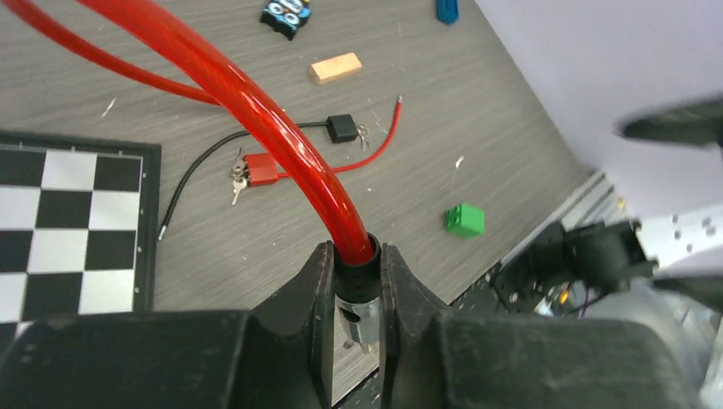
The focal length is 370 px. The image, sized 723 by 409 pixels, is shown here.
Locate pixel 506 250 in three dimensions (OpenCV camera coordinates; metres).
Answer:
(0.214, 0.067, 0.543)

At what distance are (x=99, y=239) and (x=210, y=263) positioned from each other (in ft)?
0.309

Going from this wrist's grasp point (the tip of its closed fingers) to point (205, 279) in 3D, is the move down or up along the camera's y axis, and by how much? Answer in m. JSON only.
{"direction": "down", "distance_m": 0.053}

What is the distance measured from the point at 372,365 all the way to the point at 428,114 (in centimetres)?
36.5

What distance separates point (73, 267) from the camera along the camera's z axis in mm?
296

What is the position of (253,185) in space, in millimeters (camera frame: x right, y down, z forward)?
(-117, -22, 398)

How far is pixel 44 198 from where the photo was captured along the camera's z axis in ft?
0.992

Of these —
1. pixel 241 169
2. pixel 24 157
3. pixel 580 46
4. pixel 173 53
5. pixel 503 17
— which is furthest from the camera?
pixel 503 17

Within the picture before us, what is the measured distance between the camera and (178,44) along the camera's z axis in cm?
11.0

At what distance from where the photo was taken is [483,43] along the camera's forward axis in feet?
2.282

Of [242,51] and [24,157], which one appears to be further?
[242,51]

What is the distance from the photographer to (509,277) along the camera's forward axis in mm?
516

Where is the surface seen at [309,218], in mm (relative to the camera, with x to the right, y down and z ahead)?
(-60, 15, 422)

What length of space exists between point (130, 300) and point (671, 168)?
2.675 feet

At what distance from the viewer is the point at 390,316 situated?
0.078m

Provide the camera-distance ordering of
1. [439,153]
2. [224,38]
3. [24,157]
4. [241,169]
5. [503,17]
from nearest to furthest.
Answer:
[24,157] → [241,169] → [224,38] → [439,153] → [503,17]

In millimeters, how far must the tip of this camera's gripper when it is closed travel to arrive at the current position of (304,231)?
273

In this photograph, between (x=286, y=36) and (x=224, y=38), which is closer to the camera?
(x=224, y=38)

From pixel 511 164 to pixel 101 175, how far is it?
0.564 meters

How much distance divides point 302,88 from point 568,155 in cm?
52.1

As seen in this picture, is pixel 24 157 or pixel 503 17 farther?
pixel 503 17

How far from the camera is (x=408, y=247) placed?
0.469m

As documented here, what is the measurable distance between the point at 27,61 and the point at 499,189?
0.593m

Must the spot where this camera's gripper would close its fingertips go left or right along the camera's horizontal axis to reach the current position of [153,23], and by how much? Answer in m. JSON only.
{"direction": "left", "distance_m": 0.060}

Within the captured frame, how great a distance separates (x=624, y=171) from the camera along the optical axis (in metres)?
0.690

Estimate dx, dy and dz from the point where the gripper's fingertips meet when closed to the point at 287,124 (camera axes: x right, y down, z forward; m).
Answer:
(-0.021, -0.044, -0.031)

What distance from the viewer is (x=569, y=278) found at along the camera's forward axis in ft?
1.623
